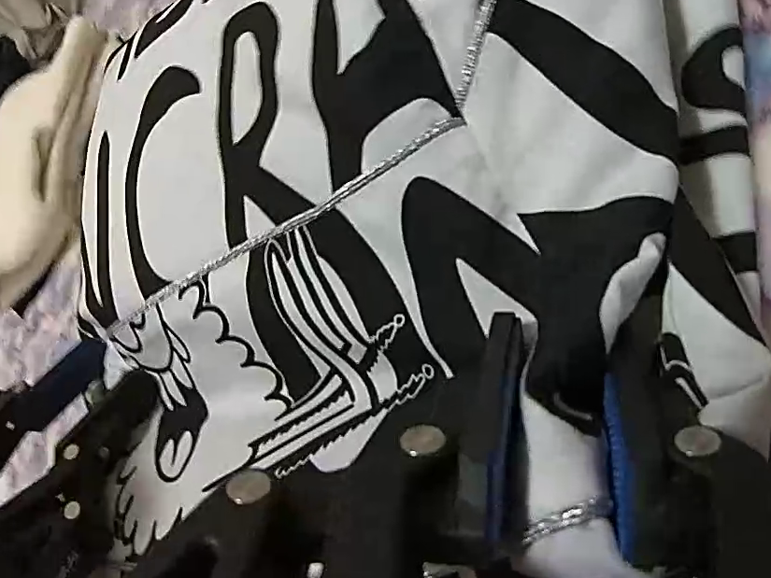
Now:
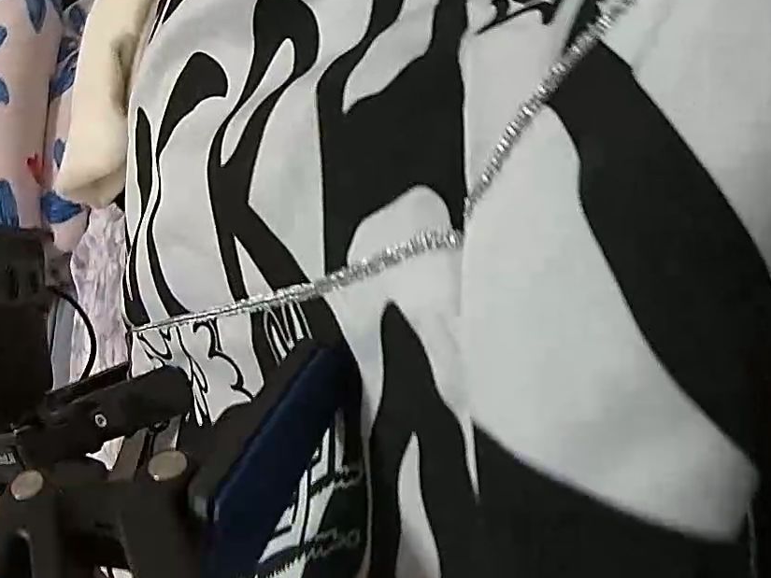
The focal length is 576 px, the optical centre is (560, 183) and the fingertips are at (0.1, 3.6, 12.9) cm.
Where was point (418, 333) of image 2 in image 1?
[449, 187]
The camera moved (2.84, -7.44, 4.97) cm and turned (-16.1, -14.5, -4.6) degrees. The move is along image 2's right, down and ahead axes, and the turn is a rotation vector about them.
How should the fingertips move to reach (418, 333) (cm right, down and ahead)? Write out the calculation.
Same point in image 1: (449, 187)
Lens distortion: small
With the camera's turn undone = (449, 187) rotated by (16.1, 14.5, 4.6) degrees = (602, 18)
Disparity in y = 18 − 333 = -315 px
Pixels from centre = 18 − 183 = -165 px
Depth = (focal length × move down − pixels from centre × move ahead) ÷ disparity = (576 × (-7.44) − (-165) × 4.97) ÷ (-315) = (-4285.44 − (-820.05)) ÷ (-315) = -3465.39 ÷ (-315) = 11.0 cm
Right of the camera ≈ -2.8 cm
Down from the camera ≈ 3.0 cm
From the fingertips = (right, down, depth) − fingertips = (-2.8, 3.0, 11.0) − (0.1, 3.6, 12.9) = (-2.9, -0.6, -1.9) cm
Between the fingers? maybe
